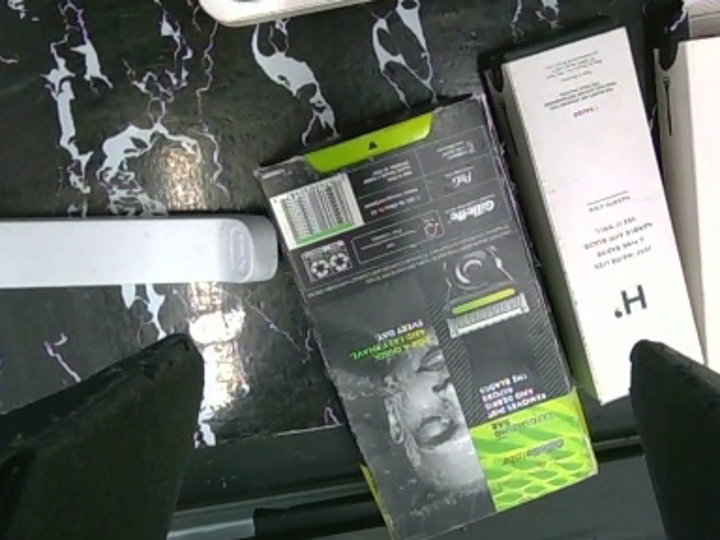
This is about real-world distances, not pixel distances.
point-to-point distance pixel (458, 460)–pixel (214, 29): 22 cm
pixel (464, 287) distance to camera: 31 cm
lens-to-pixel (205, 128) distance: 34 cm
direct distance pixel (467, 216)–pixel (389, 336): 6 cm
